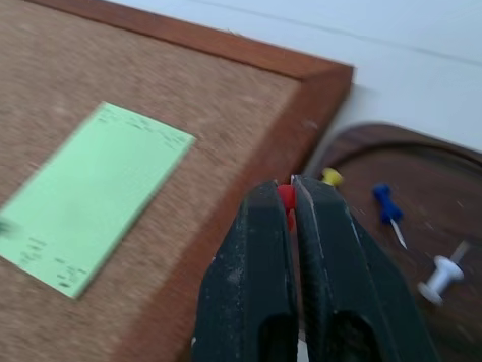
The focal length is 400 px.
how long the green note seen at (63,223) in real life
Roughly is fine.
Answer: 8 cm
